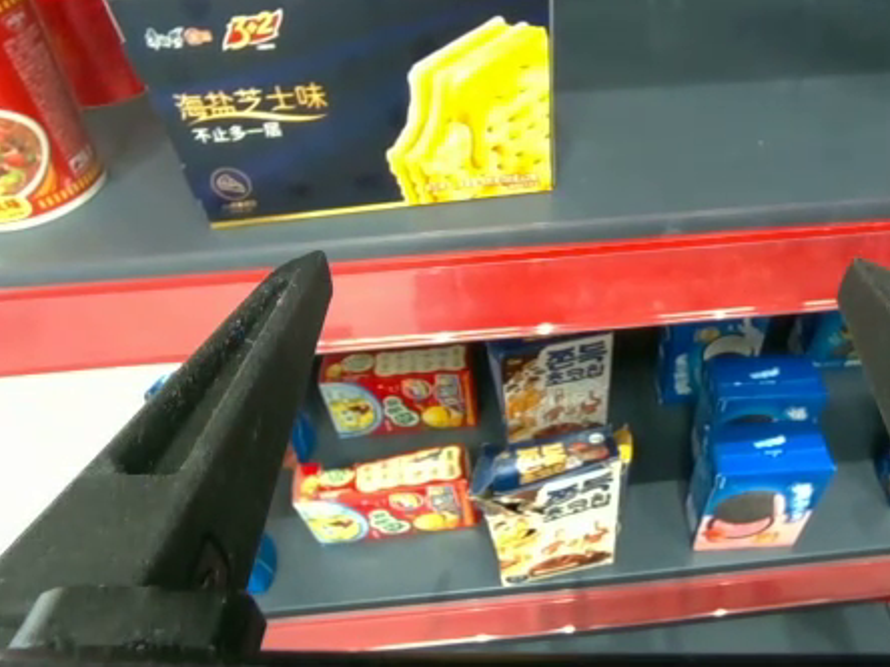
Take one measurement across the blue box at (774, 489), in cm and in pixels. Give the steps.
Real size ≈ 11.3 cm
Opposite edges: (687, 493), (824, 488)
Size in the image = √((824 - 687)² + (493 - 488)²) = 137 px
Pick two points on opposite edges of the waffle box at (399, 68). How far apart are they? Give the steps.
Real size ≈ 15.7 cm
Opposite edges: (149, 95), (550, 53)
Size in the image = √((550 - 149)² + (95 - 53)²) = 403 px
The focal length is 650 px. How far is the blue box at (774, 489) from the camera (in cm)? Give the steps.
Depth = focal length × real size / size in the image = 650 × 11.3 / 137 = 53.6 cm
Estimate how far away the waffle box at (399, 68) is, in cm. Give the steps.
Depth = focal length × real size / size in the image = 650 × 15.7 / 403 = 25.3 cm
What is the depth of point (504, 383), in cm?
59.7
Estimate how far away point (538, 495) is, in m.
0.493
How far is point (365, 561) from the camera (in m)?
0.602
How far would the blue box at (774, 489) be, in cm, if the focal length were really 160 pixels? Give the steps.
Depth = focal length × real size / size in the image = 160 × 11.3 / 137 = 13.2 cm
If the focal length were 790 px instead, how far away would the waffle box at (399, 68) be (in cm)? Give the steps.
Depth = focal length × real size / size in the image = 790 × 15.7 / 403 = 30.8 cm
